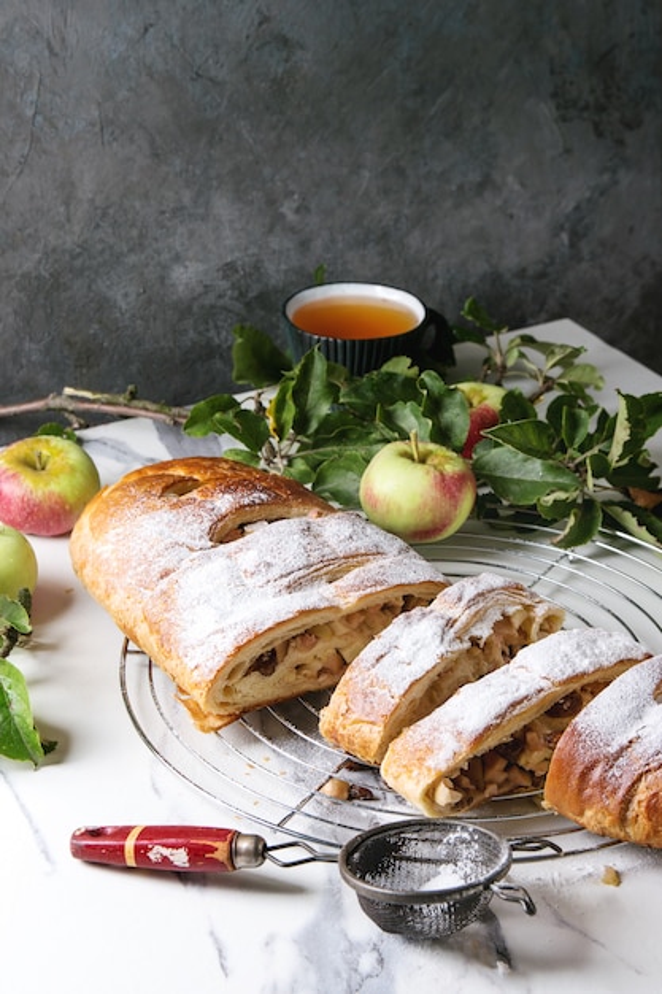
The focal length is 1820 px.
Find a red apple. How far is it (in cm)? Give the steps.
Location: (418, 489)
Edge pixels: (361, 483), (475, 497)
Apparent size = sqrt((475 - 361)^2 + (497 - 483)^2) = 115 px
Real size ≈ 6.5 cm
Depth = focal length * real size / apparent size = 1820 * 6.5 / 115 = 102.9 cm
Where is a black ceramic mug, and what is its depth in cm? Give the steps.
Location: (365, 326)
Edge pixels: (284, 315), (451, 337)
Apparent size = sqrt((451 - 284)^2 + (337 - 315)^2) = 168 px
Real size ≈ 11.1 cm
Depth = focal length * real size / apparent size = 1820 * 11.1 / 168 = 120.2 cm
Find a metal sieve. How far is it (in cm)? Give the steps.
Location: (370, 863)
Edge pixels: (70, 843), (532, 901)
Apparent size = sqrt((532 - 70)^2 + (901 - 843)^2) = 466 px
Real size ≈ 20.1 cm
Depth = focal length * real size / apparent size = 1820 * 20.1 / 466 = 78.5 cm
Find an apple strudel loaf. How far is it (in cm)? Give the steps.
Location: (242, 581)
Edge pixels: (70, 543), (429, 601)
Apparent size = sqrt((429 - 70)^2 + (601 - 543)^2) = 364 px
Real size ≈ 18.4 cm
Depth = focal length * real size / apparent size = 1820 * 18.4 / 364 = 92.0 cm
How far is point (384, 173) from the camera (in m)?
1.284
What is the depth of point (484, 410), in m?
1.123
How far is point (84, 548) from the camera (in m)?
0.977
